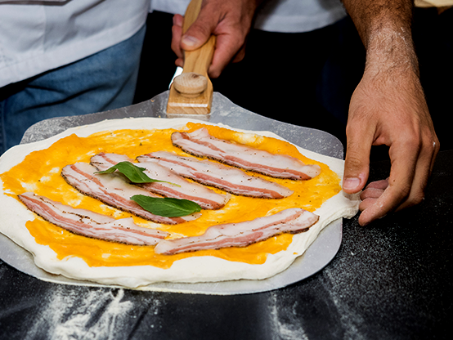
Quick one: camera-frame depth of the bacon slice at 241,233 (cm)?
Looks like 50 cm.
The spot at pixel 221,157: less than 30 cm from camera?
no
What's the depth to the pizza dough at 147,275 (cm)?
It's roughly 47 cm from the lens.
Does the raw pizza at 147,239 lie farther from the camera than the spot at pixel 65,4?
no
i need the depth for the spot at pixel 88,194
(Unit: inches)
Its depth is about 22 in.
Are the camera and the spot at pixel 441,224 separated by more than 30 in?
no
